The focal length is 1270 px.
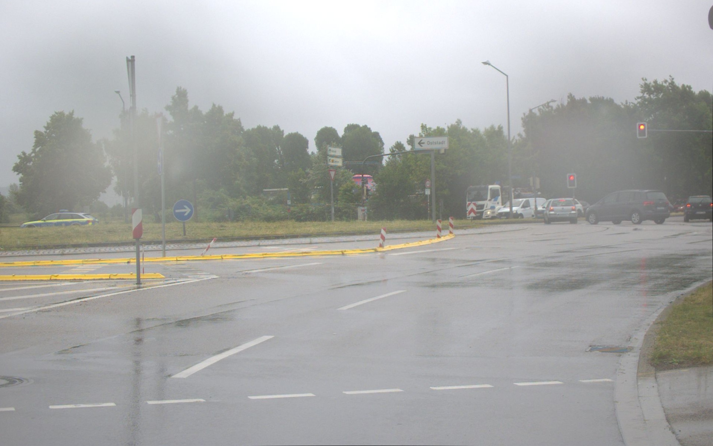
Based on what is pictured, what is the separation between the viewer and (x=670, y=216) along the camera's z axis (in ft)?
195

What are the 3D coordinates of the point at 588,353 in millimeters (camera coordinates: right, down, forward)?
(2279, 1301, 12373)

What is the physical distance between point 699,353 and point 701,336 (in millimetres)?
1108

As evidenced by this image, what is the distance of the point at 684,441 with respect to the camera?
26.2 feet

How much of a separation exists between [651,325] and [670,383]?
406 centimetres

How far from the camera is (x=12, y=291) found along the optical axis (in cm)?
1969

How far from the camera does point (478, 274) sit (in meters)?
45.4

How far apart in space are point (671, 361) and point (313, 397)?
341 centimetres

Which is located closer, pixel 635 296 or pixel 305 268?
pixel 635 296

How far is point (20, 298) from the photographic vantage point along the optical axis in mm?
18101

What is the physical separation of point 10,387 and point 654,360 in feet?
18.3

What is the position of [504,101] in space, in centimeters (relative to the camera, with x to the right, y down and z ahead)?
(533, -412, 4513)

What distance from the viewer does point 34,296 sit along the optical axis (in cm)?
1851

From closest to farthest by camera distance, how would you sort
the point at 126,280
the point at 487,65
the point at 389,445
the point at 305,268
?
the point at 389,445
the point at 126,280
the point at 305,268
the point at 487,65

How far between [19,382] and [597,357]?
17.4 feet

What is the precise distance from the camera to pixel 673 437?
8.13 meters

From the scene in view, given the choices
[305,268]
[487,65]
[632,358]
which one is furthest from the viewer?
[487,65]

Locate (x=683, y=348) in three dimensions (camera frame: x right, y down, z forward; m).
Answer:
(3.00, 1.18, 11.61)

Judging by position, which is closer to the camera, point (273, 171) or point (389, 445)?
point (389, 445)

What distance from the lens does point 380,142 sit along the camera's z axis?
45.8m

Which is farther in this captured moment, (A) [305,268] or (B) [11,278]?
(A) [305,268]

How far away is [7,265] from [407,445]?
19.9 meters

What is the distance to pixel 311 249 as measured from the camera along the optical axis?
31.2 metres
